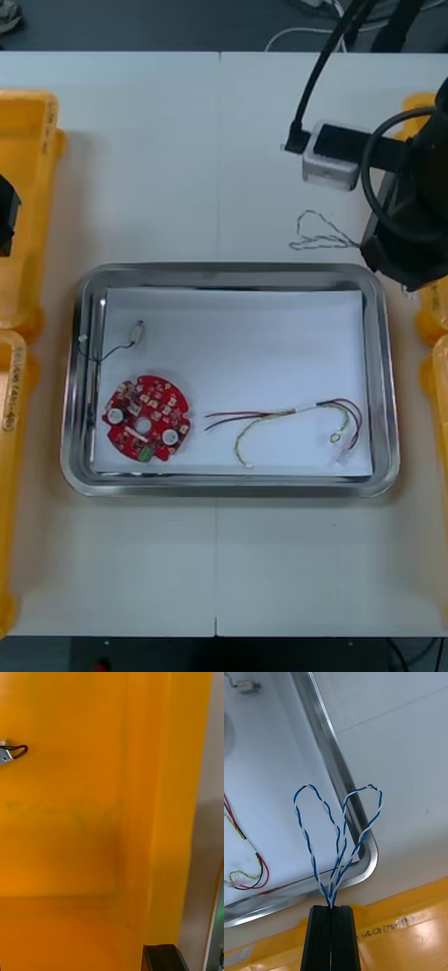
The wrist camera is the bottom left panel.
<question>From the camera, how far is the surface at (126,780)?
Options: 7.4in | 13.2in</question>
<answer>7.4in</answer>
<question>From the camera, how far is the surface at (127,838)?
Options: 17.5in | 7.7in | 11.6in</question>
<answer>7.7in</answer>
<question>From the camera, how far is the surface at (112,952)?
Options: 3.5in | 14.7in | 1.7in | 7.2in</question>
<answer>7.2in</answer>
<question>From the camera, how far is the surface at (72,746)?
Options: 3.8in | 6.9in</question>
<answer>6.9in</answer>
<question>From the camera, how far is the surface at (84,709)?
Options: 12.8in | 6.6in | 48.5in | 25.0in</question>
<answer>6.6in</answer>
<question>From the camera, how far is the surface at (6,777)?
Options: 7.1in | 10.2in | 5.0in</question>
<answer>7.1in</answer>
